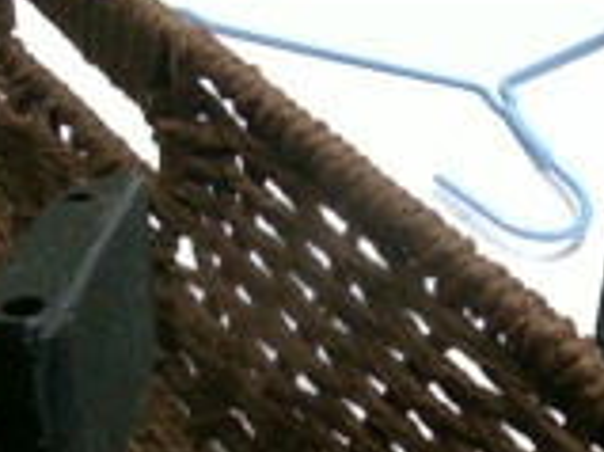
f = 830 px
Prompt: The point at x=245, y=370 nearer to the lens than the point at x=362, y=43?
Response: Yes.

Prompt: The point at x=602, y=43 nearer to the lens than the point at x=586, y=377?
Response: No.

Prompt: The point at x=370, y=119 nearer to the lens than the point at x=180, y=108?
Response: No.

